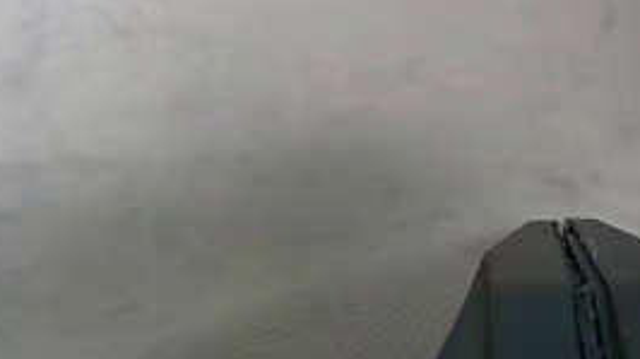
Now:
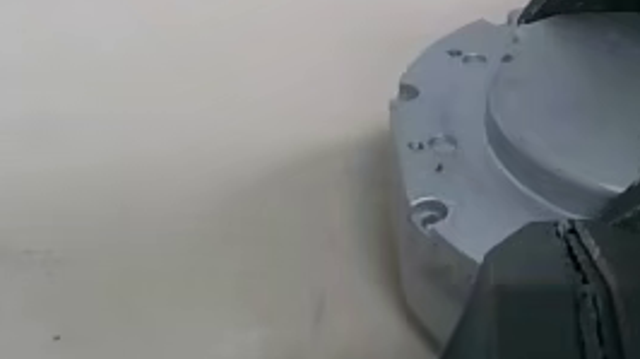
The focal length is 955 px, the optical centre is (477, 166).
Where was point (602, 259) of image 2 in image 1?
on the gripper
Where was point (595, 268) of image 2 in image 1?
on the gripper
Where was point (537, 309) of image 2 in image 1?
on the gripper
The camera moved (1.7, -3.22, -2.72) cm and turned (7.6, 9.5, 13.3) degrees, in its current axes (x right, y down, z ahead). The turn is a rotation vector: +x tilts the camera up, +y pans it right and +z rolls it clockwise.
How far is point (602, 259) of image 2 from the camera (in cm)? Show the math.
Same point in image 1: it moves with the camera, so can't triangulate
Depth by eye ≈ 8.2 cm
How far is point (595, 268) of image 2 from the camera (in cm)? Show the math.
Same point in image 1: it moves with the camera, so can't triangulate
Depth by eye ≈ 8.0 cm
